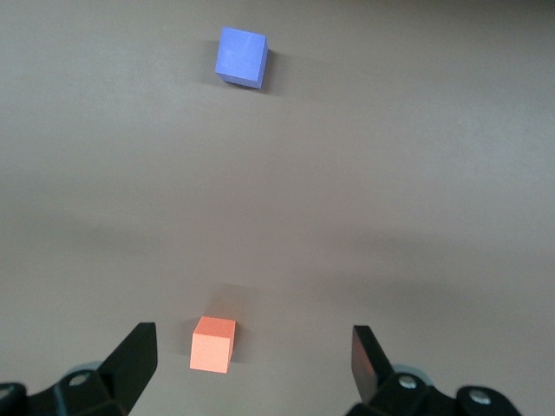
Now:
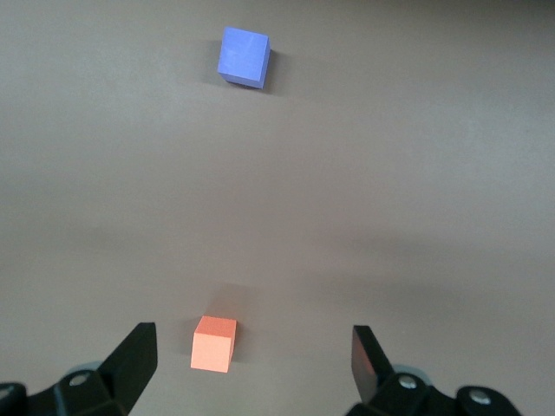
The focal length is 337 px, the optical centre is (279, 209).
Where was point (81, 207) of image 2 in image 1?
[80, 208]
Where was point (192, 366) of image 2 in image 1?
[192, 366]
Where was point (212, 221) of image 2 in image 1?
[211, 221]
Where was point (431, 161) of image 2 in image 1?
[430, 161]
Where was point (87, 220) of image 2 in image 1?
[85, 221]
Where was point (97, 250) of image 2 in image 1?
[96, 251]
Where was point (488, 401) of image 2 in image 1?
on the gripper
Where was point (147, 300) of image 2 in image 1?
[146, 301]
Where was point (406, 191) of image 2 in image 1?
[405, 190]
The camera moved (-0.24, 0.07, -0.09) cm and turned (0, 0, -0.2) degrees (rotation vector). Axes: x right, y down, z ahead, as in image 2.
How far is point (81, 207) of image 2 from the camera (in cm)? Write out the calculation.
In image 1: (80, 208)
Lens distortion: small
Corrected for the turn = (80, 208) rotated by (0, 0, 0.2) degrees = (80, 207)
Shift in x = 80 - 81 = -1 px, too small to triangulate
Depth by eye ≈ 55.4 cm
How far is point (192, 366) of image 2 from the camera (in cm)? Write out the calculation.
In image 1: (192, 366)
Lens distortion: small
Corrected for the turn = (192, 366) rotated by (0, 0, 0.2) degrees = (191, 366)
Shift in x = 191 - 192 = -1 px, too small to triangulate
Depth by eye ≈ 53.4 cm
